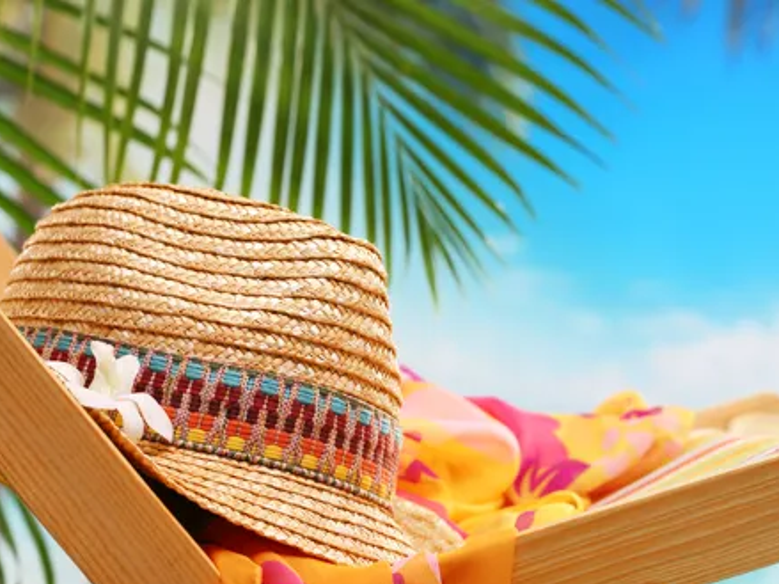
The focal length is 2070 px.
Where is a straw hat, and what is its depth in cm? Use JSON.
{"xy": [229, 361], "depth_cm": 94.4}
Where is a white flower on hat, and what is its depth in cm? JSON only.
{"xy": [116, 391], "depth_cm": 90.1}
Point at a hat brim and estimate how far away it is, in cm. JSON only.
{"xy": [272, 503], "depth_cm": 90.8}
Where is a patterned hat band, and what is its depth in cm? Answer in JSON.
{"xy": [252, 416], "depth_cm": 94.1}
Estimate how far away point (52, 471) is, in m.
0.81
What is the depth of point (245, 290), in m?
0.97
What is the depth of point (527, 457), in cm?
128.3
